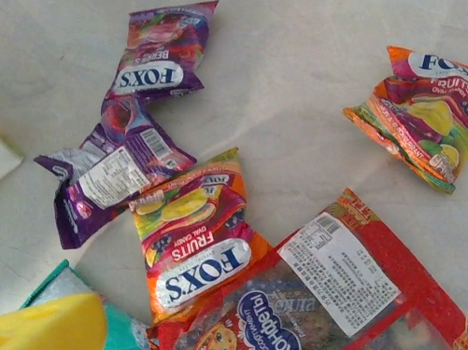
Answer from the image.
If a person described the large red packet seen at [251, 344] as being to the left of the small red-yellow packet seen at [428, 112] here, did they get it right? yes
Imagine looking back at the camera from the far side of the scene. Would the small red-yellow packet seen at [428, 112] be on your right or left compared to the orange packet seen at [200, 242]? left
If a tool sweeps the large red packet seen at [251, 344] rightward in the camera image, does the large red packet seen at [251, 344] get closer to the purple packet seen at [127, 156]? no
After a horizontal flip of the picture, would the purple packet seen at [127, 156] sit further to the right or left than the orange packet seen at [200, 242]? right
